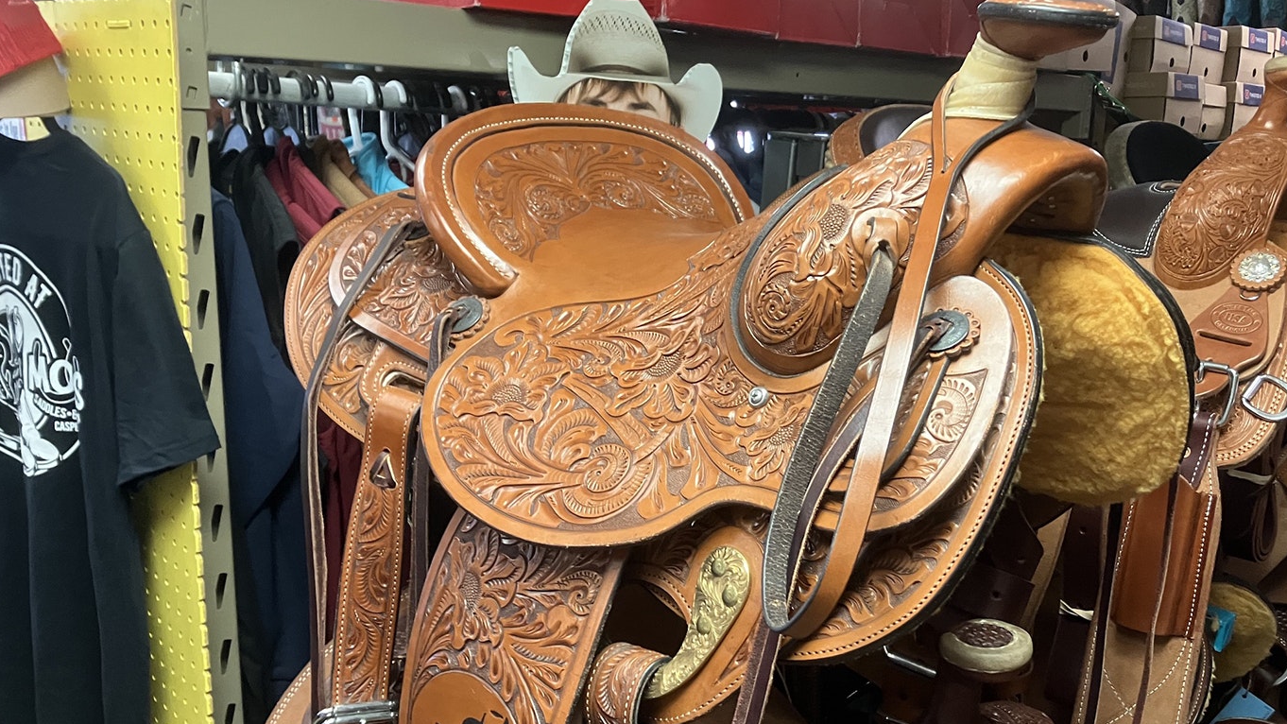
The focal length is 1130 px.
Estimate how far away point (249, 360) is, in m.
1.242
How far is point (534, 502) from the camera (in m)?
0.866
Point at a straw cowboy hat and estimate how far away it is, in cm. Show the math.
Pixel: (620, 60)
Edge pixels: (514, 45), (720, 83)
Apparent size = √((720 − 514)² + (83 − 45)²) = 209 px
Actual size ≈ 25.3 cm
Depth = focal length × actual size / apparent size = 1130 × 25.3 / 209 = 136.8 cm
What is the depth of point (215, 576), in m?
1.235
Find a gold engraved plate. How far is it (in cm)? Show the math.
Pixel: (706, 618)
Edge pixels: (660, 697), (741, 551)
Apparent size = √((741 − 660)² + (697 − 551)²) = 167 px
Actual size ≈ 11.8 cm
Depth = focal length × actual size / apparent size = 1130 × 11.8 / 167 = 79.8 cm
